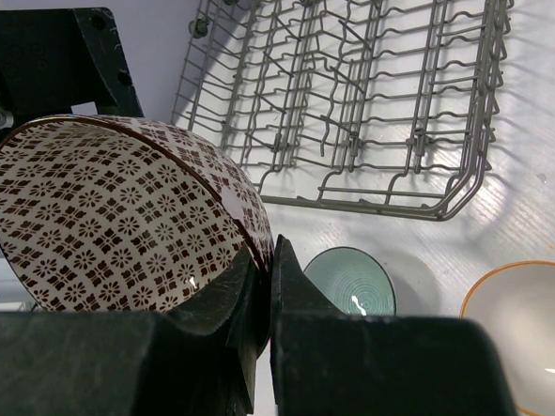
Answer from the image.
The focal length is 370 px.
(1) Find out if the spot at [134, 410] is farther than 20 mm from the camera
True or false?
Solution: true
(2) Find out if the spot at [119, 143] is farther than 270 mm from the camera
True or false?
Solution: false
(3) Find out if the spot at [425, 134] is farther than 570 mm from the camera
True or false?
Solution: false
(4) Find out if the spot at [312, 293] is farther than 160 mm from the camera
True or false?
Solution: false
(5) Find out if the spot at [53, 218] is farther than 100 mm from the camera
True or false?
Solution: true
